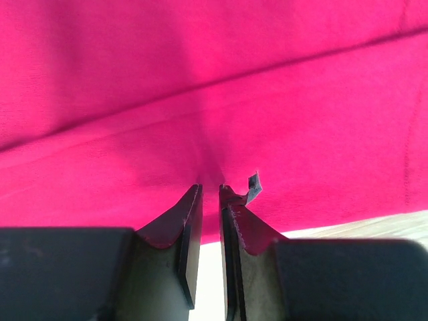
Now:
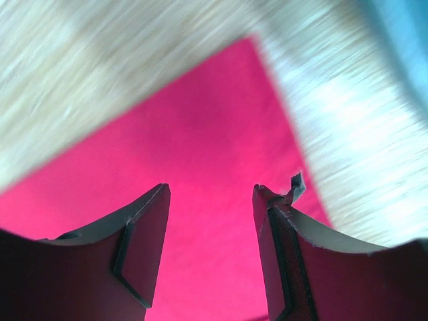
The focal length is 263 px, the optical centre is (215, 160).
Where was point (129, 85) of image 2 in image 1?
out of view
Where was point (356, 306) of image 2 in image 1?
on the gripper
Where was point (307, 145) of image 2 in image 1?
out of view
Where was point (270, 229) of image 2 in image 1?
on the gripper
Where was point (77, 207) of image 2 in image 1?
out of view
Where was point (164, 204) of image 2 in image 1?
on the gripper
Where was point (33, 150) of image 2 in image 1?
out of view
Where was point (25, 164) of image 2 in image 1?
out of view
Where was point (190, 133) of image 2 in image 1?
out of view
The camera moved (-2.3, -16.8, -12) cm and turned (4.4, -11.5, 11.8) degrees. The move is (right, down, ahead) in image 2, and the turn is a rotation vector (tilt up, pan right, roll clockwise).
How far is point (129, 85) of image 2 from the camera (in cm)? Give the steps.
Same point in image 1: out of view, so can't triangulate
Estimated depth ≈ 16.4 cm
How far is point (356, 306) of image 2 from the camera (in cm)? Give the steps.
Same point in image 1: it moves with the camera, so can't triangulate
Estimated depth ≈ 5.1 cm
